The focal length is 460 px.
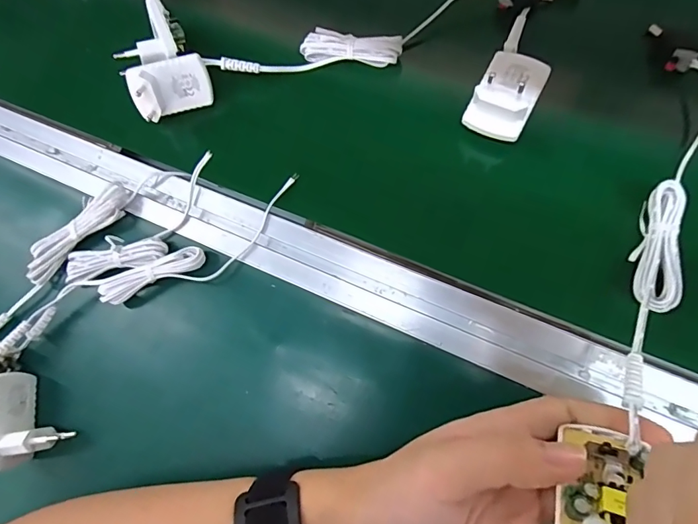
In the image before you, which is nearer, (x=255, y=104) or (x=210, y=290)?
(x=210, y=290)

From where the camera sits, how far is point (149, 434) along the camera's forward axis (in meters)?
0.32

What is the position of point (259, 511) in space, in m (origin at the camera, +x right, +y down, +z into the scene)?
(-0.046, 0.125, 0.232)

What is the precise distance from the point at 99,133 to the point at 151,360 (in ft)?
1.46

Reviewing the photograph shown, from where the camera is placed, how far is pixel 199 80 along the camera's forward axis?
1.131 ft

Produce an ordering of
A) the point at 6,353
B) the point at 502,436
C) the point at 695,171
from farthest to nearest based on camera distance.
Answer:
the point at 695,171
the point at 6,353
the point at 502,436

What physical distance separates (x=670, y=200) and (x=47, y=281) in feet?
1.41

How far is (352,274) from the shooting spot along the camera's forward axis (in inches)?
12.48

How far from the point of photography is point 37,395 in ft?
1.04

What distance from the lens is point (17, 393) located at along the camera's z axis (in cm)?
29.9

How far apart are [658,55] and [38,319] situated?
0.48 metres

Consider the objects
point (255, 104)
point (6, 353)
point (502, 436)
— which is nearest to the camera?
point (502, 436)

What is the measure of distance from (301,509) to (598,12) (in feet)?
1.69

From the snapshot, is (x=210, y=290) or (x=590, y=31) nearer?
(x=210, y=290)

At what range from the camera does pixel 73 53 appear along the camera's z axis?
520 mm

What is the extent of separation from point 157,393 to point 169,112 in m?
0.22

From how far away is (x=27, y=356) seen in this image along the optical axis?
329 mm

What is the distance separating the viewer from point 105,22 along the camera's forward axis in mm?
463

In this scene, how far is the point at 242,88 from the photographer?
372 millimetres

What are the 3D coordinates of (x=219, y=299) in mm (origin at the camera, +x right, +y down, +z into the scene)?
(-95, 26, 328)

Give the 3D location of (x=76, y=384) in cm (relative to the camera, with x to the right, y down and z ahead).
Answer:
(-20.3, 9.0, 32.8)

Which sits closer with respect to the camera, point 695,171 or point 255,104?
point 255,104

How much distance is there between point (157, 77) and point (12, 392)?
24.5 centimetres
